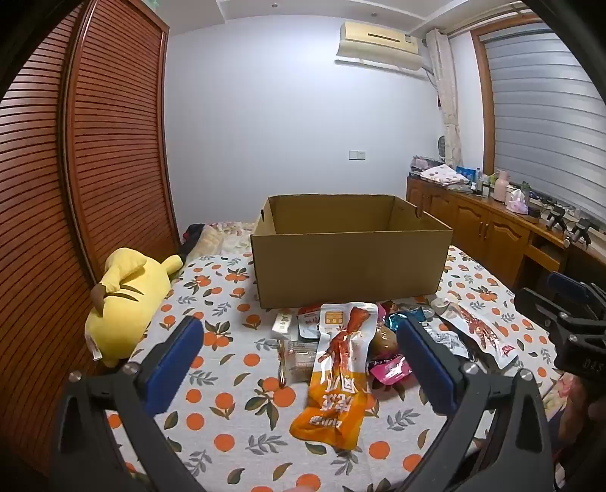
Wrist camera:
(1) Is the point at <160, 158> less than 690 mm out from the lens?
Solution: no
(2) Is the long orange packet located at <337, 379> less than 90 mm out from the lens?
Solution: no
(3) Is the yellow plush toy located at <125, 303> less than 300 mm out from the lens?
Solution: no
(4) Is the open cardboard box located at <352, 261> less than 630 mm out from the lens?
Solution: yes
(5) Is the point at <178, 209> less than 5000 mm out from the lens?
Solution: yes
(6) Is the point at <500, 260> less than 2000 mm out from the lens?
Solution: yes
